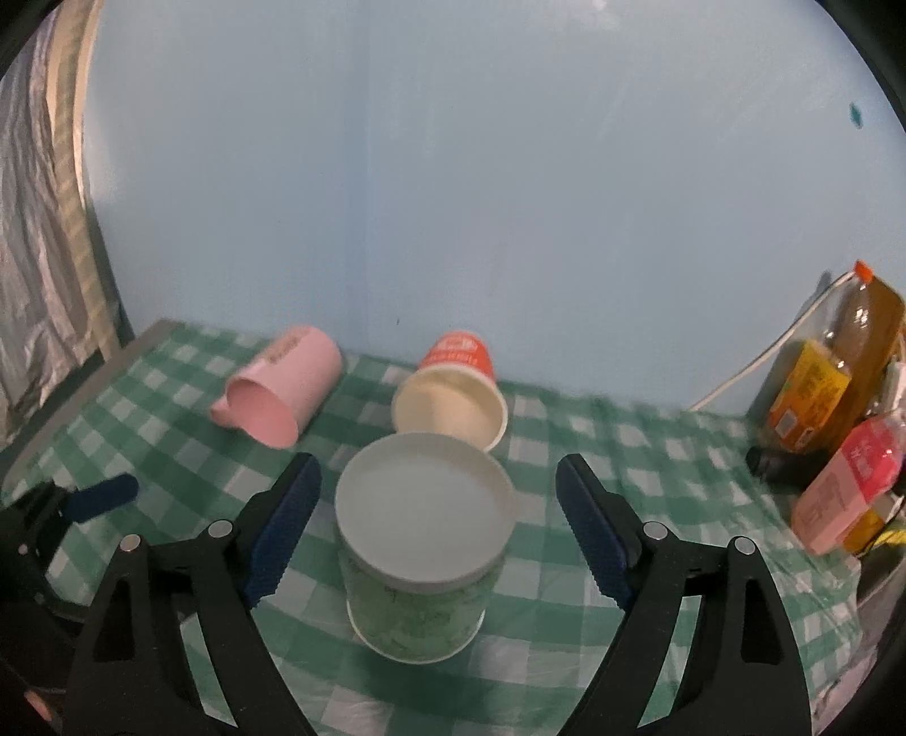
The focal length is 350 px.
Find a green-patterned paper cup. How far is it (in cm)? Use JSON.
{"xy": [426, 507], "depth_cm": 10.2}
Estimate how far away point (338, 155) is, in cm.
26.9
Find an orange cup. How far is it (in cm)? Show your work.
Location: (467, 402)
Opposite edges: (410, 376), (503, 397)
Apparent span = √((503 - 410)² + (397 - 376)²) = 95 px
Physical span ≈ 6.8 cm
Depth = focal length × physical span / apparent span = 350 × 6.8 / 95 = 25.1 cm
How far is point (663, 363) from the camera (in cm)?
32.7
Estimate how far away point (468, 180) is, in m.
0.268
